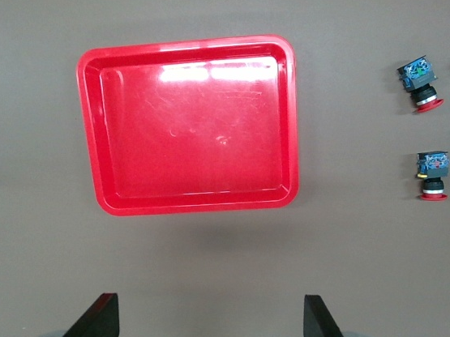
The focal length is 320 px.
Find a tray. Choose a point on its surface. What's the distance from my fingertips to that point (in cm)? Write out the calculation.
Where the fingertips would meet: at (212, 301), depth: about 16.4 cm
Tray: at (190, 120), depth: about 51.3 cm
Ahead = object depth - fingertip depth = 51.3 - 16.4 = 34.9 cm
Right of the fingertips: about -5.7 cm
Down from the fingertips: about -16.4 cm
Distance = sqrt(ahead^2 + right^2 + down^2) = sqrt(34.9^2 + (-5.7)^2 + (-16.4)^2) = 39.0 cm
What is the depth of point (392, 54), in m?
0.48
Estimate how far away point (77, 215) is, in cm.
55.7
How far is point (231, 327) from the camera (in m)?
0.59
